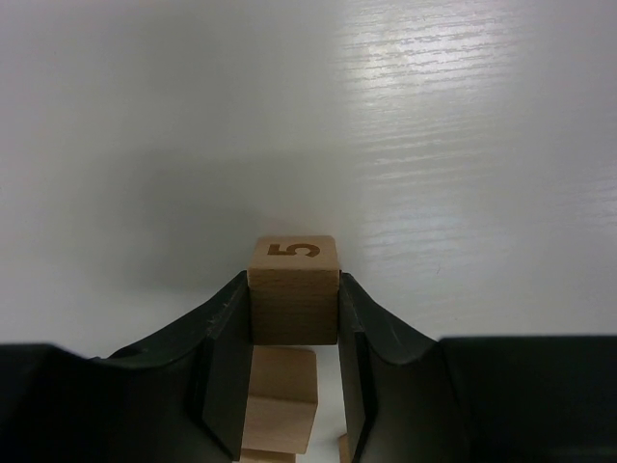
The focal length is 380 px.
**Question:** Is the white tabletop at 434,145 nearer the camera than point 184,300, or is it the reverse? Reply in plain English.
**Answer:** In this photo, of the white tabletop at 434,145 and point 184,300, the one closer to the camera is the white tabletop at 434,145.

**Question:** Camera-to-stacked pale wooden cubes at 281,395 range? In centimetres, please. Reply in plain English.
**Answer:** In this image, the depth of the stacked pale wooden cubes at 281,395 is roughly 14.5 cm.

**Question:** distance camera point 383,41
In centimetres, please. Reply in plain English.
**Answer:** The distance between the camera and point 383,41 comes out to 12.0 cm.

